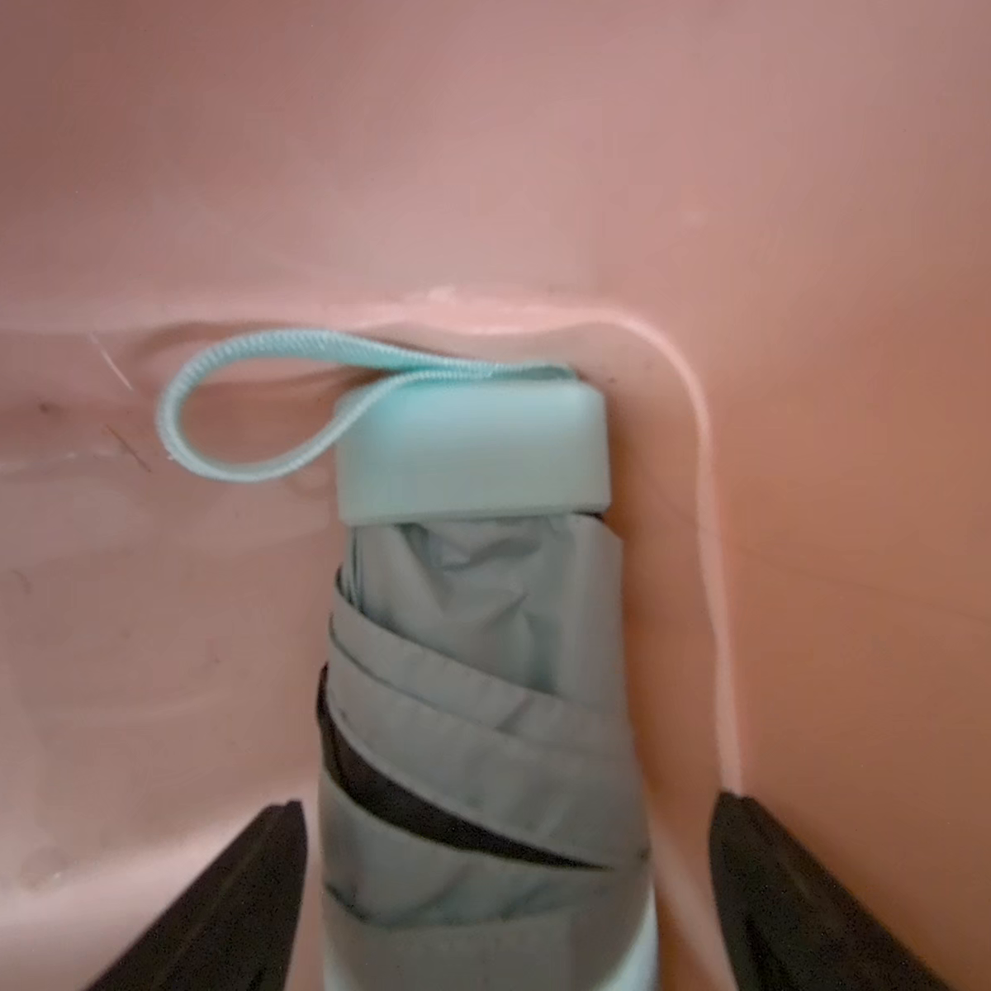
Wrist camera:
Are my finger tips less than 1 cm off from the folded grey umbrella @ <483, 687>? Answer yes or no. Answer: No
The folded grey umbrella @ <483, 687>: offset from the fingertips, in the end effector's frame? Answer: 0.4 cm to the left, then 2.1 cm up, then 0.8 cm forward
